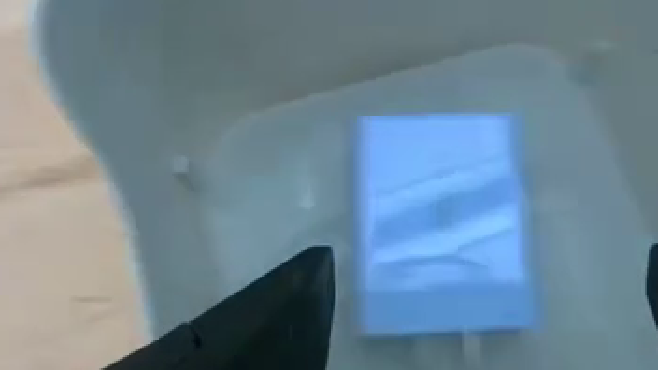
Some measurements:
Query: What distance is the pale blue block at pixel (x=443, y=225) from the camera at, in centimetres? A rough figure will do. Answer in a sentence.
Result: It's about 15 cm away.
Query: how far apart the pale blue block at pixel (x=443, y=225) and the point at (x=264, y=70)
Measure in centimetres. A rough figure will do. Tell me briefly.
Result: Around 6 cm.
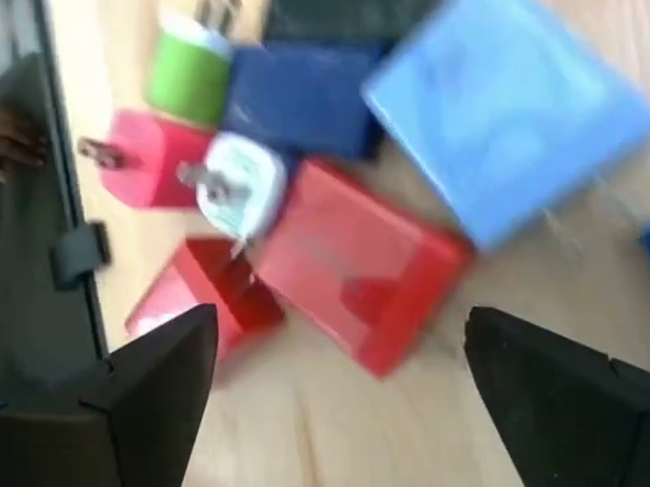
Query: What distance is the red block at pixel (x=355, y=286) from the camera at, in centimetres? A rough figure will do. Answer in a sentence.
Result: It's about 13 cm away.
Query: how far apart the red block at pixel (x=355, y=286) and the point at (x=102, y=167)
Measure in centimetres. A rough figure will do. Tell me briefly.
Result: Around 11 cm.
